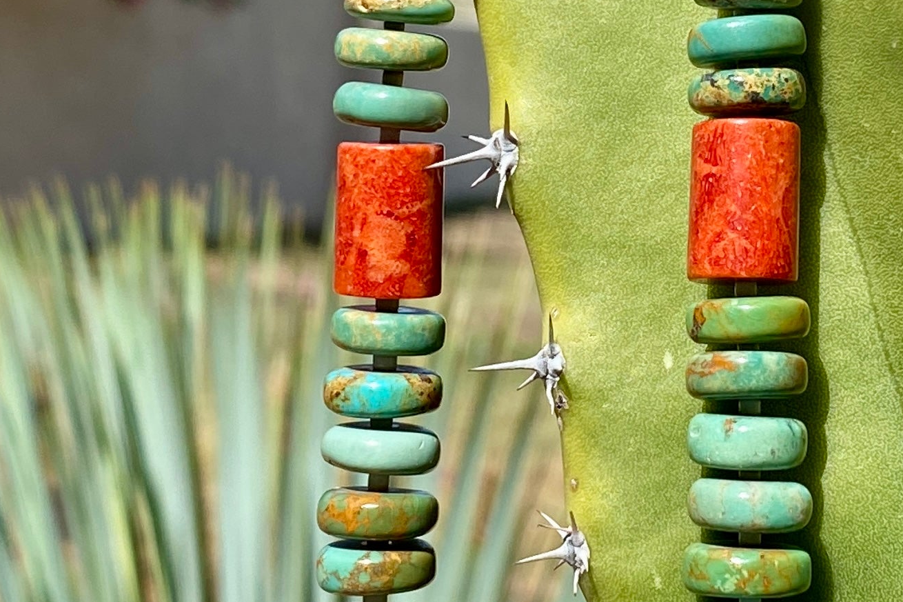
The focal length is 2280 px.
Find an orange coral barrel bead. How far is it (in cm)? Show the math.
Position in the image: (388, 221)
Opposite edges: (385, 295), (391, 147)
Size in the image = sqrt((391 - 385)**2 + (295 - 147)**2) = 148 px
Real size ~ 1.4 cm
Distance = focal length * real size / size in the image = 2280 * 1.4 / 148 = 21.6 cm
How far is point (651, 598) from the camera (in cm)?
20.8
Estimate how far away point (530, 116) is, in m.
0.213
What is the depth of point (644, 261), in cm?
21.3
